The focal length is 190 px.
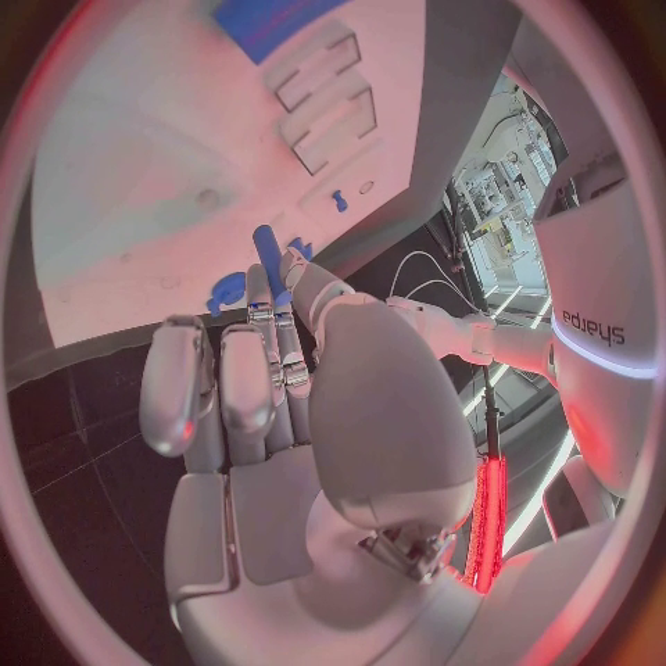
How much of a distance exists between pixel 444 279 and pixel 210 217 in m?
0.802

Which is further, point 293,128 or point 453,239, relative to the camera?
point 453,239

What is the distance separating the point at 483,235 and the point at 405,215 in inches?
132.89

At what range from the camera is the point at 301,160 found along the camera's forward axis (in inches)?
4.77

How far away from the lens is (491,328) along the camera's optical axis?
39.7 centimetres

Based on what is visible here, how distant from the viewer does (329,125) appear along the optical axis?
104mm

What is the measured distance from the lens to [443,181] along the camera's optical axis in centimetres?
32.9

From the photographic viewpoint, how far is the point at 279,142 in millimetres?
116

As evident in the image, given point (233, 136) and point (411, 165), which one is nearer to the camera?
point (233, 136)

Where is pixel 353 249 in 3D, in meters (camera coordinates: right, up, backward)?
(0.068, 0.170, -0.457)

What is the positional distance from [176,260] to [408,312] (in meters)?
0.392

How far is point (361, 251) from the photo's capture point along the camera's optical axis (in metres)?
0.523

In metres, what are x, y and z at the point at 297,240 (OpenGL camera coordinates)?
(-0.041, 0.104, -0.253)

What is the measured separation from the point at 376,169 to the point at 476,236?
354.6 centimetres

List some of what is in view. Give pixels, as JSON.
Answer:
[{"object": "small blue peg", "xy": [265, 250]}]

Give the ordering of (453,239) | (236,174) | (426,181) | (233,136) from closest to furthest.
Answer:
(233,136)
(236,174)
(426,181)
(453,239)

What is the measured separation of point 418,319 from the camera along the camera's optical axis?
0.374 meters

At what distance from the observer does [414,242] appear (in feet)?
2.194
